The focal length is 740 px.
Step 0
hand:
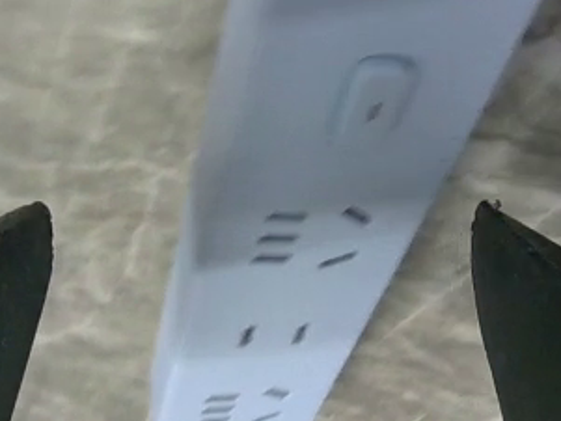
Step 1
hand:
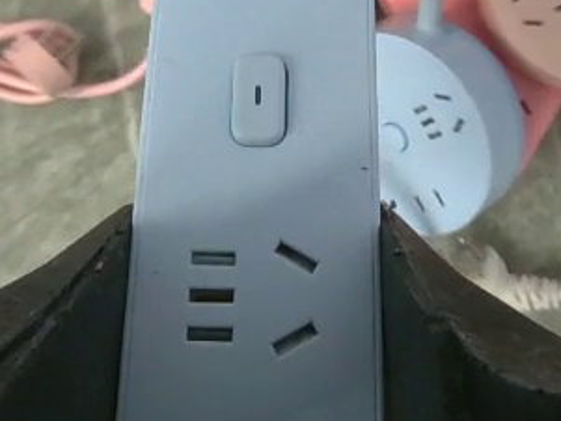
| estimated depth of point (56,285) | 10.3 cm |
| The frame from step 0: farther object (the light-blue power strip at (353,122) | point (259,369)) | point (259,369) |
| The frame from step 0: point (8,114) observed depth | 20.5 cm |
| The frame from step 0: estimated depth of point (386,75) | 11.5 cm |
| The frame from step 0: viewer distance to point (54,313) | 26.6 cm |
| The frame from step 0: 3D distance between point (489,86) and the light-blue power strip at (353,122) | 2.4 cm |
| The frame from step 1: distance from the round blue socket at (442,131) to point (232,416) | 21.2 cm |
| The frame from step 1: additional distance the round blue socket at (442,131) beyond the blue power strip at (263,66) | 17.3 cm |
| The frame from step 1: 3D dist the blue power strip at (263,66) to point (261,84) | 0.4 cm |
